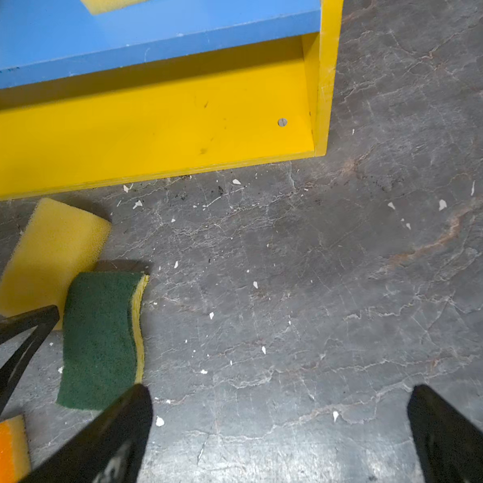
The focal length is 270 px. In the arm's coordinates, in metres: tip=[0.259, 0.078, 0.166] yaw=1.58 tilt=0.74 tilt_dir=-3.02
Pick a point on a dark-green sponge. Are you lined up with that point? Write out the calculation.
Dark-green sponge: at (100, 329)
Spot straight below the gripper: (296, 348)
Offset right in the image ≈ -0.176 m
Offset up in the image ≈ 0.019 m
Image right, in the arm's axes = (cos(yaw), sin(yaw)) = (cos(1.58), sin(1.58)) = (-0.009, 1.000)
Image up, in the arm's axes = (-sin(yaw), cos(yaw)) = (-1.000, -0.009)
Move = offset right × image right + offset up × image up = -0.176 × (-0.009, 1.000) + 0.019 × (-1.000, -0.009) = (-0.017, -0.176) m
New position = tip + move = (0.259, 0.078) + (-0.017, -0.176) = (0.242, -0.098) m
Distance to move = √((-0.017)² + (-0.176)²) = 0.177 m
Lined up (within 0.02 m)? 0.177 ≥ 0.02, so no
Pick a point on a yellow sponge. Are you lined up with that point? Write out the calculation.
Yellow sponge: at (60, 245)
Spot straight below the gripper: (296, 348)
Offset right in the image ≈ -0.231 m
Offset up in the image ≈ 0.093 m
Image right, in the arm's axes = (cos(yaw), sin(yaw)) = (cos(1.58), sin(1.58)) = (-0.009, 1.000)
Image up, in the arm's axes = (-sin(yaw), cos(yaw)) = (-1.000, -0.009)
Move = offset right × image right + offset up × image up = -0.231 × (-0.009, 1.000) + 0.093 × (-1.000, -0.009) = (-0.091, -0.232) m
New position = tip + move = (0.259, 0.078) + (-0.091, -0.232) = (0.168, -0.154) m
Distance to move = √((-0.091)² + (-0.232)²) = 0.249 m
Lined up (within 0.02 m)? 0.249 ≥ 0.02, so no
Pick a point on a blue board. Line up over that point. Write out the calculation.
Blue board: at (46, 41)
Spot straight below the gripper: (296, 348)
Offset right in the image ≈ -0.141 m
Offset up in the image ≈ 0.179 m
Image right, in the arm's axes = (cos(yaw), sin(yaw)) = (cos(1.58), sin(1.58)) = (-0.009, 1.000)
Image up, in the arm's axes = (-sin(yaw), cos(yaw)) = (-1.000, -0.009)
Move = offset right × image right + offset up × image up = -0.141 × (-0.009, 1.000) + 0.179 × (-1.000, -0.009) = (-0.178, -0.143) m
New position = tip + move = (0.259, 0.078) + (-0.178, -0.143) = (0.081, -0.065) m
Distance to move = √((-0.178)² + (-0.143)²) = 0.228 m
Lined up to begin with (within 0.02 m)? 0.228 ≥ 0.02, so no
